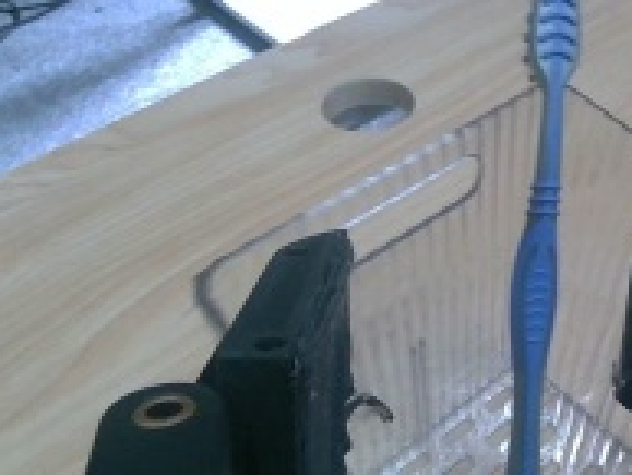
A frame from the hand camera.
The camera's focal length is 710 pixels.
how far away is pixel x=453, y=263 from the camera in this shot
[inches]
7.7 in.
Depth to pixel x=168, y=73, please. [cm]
151.6 cm.
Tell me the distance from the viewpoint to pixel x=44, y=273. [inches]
12.5 in.
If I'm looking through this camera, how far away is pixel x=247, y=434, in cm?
7.4 cm.
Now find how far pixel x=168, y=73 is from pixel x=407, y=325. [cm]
140.1 cm.
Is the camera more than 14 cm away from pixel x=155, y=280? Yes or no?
Yes.
